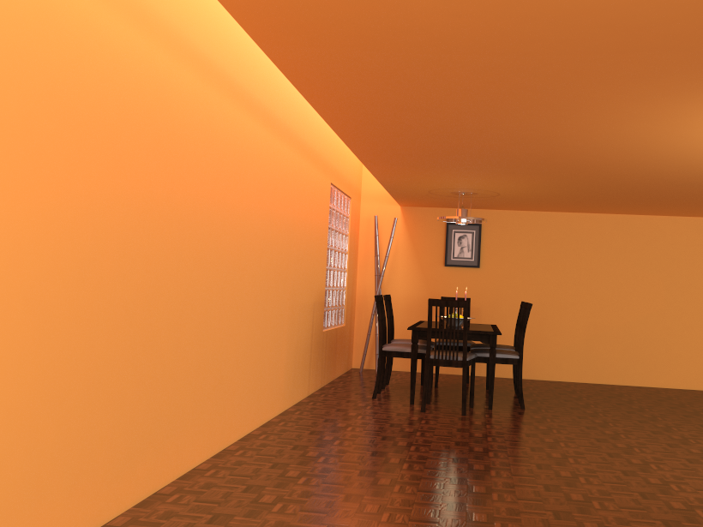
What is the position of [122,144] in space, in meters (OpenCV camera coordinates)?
(-0.79, -0.41, 2.66)

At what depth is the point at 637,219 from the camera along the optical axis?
24.8 ft

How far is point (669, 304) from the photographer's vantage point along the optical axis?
7468mm

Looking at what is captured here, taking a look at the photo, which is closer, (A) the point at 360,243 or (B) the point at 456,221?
(B) the point at 456,221

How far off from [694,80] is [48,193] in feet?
7.64

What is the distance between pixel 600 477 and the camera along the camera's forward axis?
3636mm

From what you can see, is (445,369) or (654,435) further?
(445,369)

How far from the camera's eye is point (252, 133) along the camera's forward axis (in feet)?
13.6

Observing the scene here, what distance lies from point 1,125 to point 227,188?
1803mm

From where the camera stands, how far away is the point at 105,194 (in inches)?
101

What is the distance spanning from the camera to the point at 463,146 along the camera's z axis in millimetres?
4426

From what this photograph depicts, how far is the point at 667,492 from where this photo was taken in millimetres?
3413

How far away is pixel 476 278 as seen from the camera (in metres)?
7.78

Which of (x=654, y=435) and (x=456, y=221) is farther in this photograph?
(x=456, y=221)

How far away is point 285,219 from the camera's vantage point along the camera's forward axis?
4943 mm

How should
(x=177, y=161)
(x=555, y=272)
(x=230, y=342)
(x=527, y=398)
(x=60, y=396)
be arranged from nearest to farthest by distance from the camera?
1. (x=60, y=396)
2. (x=177, y=161)
3. (x=230, y=342)
4. (x=527, y=398)
5. (x=555, y=272)

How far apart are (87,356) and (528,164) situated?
3.32 m

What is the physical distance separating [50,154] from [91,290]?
49 cm

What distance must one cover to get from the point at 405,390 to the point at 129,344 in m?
3.93

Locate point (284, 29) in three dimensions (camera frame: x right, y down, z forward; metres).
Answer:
(-0.23, -0.79, 2.55)

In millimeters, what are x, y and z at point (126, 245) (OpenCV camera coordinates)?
(-799, -64, 2733)

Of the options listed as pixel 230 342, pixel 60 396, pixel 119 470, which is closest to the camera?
pixel 60 396

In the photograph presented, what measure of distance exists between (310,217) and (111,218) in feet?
10.2
